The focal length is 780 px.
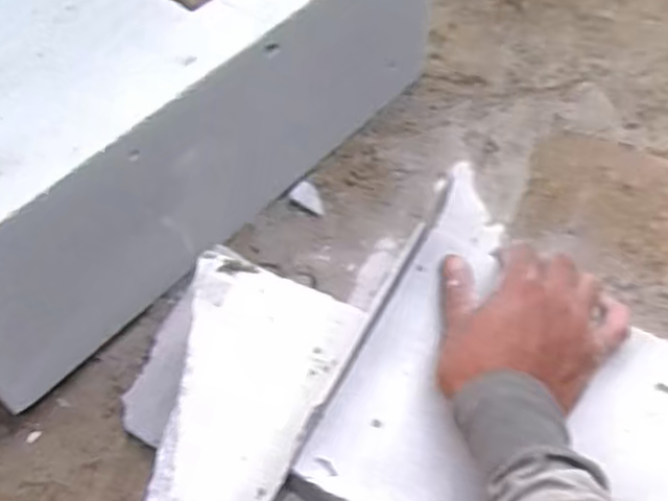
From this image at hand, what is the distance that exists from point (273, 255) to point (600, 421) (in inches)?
15.17

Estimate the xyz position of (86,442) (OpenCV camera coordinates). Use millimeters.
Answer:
(-227, 176, 701)

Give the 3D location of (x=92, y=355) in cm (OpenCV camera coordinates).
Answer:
(-22.7, 9.9, 72.2)

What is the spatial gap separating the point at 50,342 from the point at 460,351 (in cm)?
37.5

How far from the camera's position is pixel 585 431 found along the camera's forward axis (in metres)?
0.492

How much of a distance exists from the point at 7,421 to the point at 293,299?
311mm

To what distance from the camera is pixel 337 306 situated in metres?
0.609

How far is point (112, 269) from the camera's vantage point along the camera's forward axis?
68.3 centimetres

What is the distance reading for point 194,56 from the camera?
667mm

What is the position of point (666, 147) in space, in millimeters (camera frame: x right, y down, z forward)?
(354, -108, 859)

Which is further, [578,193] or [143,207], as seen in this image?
[578,193]

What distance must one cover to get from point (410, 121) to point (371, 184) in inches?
4.08

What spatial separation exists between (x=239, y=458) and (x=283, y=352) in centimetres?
8.6

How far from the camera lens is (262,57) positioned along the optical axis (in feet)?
2.299

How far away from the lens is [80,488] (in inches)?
26.72

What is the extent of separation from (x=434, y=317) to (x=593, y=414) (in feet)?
0.381

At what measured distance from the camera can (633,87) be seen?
0.899m

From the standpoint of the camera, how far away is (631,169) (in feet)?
2.766

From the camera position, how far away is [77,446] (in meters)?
0.701
